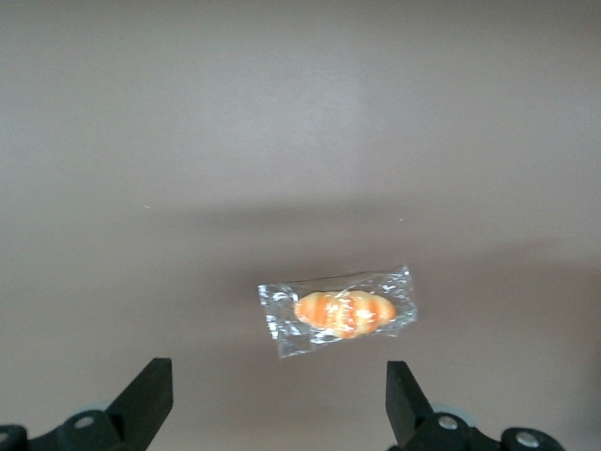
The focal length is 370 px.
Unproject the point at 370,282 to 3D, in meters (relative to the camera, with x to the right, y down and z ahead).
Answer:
(0.090, 0.070, 0.491)

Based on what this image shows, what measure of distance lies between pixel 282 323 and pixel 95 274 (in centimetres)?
25.7

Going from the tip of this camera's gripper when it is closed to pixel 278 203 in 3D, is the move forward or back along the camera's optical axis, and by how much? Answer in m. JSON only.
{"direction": "forward", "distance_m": 0.309}

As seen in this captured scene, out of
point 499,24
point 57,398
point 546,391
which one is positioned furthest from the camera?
point 546,391

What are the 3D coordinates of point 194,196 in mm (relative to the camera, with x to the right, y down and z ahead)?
(-139, -43, 466)

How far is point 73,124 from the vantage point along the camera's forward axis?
1.450ft

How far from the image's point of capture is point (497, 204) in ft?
1.589

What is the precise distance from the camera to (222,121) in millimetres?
449

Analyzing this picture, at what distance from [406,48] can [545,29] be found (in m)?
0.171

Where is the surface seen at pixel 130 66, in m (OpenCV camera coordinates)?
(-0.206, -0.196, 0.431)

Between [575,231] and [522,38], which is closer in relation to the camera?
[522,38]

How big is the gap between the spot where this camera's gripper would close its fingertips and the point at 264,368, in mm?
385

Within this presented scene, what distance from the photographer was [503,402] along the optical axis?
549 mm

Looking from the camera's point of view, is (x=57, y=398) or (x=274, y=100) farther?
(x=57, y=398)

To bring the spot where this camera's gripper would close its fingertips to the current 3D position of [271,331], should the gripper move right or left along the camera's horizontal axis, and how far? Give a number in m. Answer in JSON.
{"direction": "left", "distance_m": 0.031}

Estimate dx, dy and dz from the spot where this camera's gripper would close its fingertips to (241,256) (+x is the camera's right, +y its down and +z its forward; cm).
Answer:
(-6.9, -1.9, 32.1)

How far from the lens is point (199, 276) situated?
1.599ft

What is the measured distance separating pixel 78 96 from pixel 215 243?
0.791 ft

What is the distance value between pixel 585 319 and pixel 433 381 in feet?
0.777

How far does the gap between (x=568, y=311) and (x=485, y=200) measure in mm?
213

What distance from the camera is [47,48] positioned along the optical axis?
0.424 metres

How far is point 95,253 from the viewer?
475 millimetres

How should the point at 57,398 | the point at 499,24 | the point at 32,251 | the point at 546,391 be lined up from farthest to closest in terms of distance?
the point at 546,391 → the point at 57,398 → the point at 32,251 → the point at 499,24

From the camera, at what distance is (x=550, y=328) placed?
1.726ft

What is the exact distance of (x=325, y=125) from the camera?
45.5 centimetres

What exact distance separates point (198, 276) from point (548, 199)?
481 millimetres

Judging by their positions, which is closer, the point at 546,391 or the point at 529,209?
the point at 529,209
